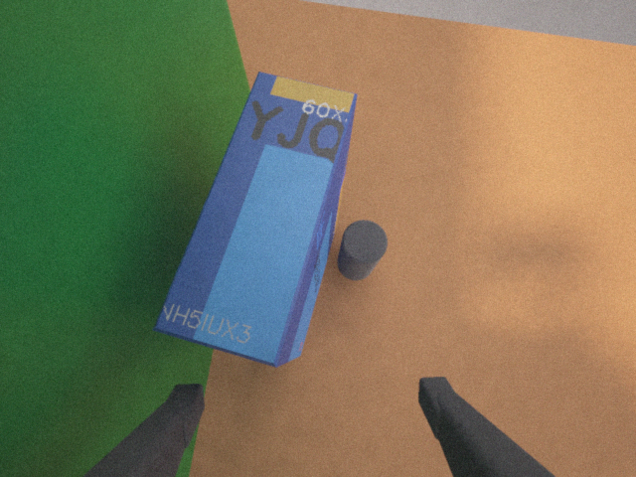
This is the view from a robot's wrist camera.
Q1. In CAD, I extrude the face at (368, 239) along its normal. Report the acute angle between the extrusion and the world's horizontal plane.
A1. 90 degrees

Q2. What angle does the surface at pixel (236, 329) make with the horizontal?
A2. 0 degrees

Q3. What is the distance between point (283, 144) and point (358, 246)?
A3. 0.078 meters

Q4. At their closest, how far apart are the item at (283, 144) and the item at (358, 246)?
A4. 0.006 meters

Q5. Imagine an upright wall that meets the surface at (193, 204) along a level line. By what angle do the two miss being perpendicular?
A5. 90 degrees

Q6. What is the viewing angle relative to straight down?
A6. 18 degrees

